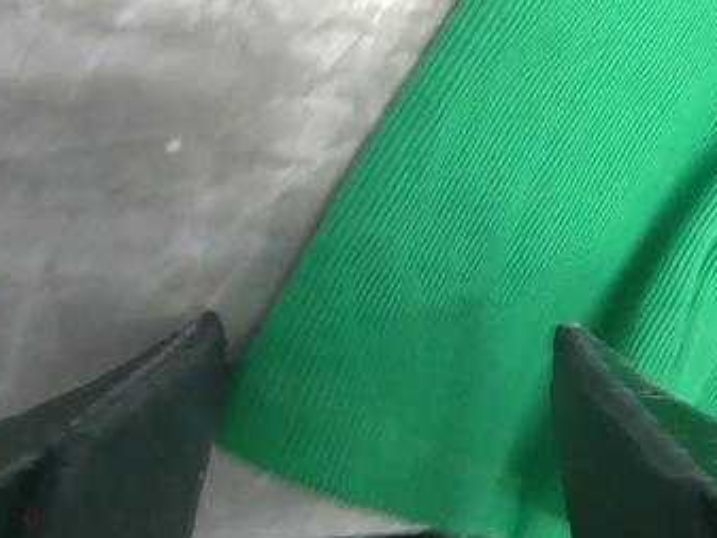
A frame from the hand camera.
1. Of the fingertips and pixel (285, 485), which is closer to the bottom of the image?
Pixel (285, 485)
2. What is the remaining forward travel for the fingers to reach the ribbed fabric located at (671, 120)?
0.062 meters
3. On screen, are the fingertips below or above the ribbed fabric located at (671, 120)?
Below
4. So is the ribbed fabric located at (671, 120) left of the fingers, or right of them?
Right
